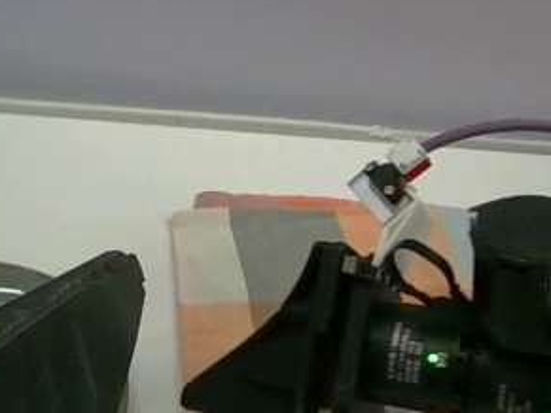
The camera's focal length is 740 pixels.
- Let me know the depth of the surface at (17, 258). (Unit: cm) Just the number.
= 59.1
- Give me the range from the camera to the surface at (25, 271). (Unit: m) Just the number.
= 0.569
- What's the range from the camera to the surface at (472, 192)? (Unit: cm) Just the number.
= 76.4
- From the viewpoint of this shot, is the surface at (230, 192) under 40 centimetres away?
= No
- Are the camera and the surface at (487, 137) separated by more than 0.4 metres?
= Yes
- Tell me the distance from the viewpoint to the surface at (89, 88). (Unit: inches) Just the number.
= 29.3
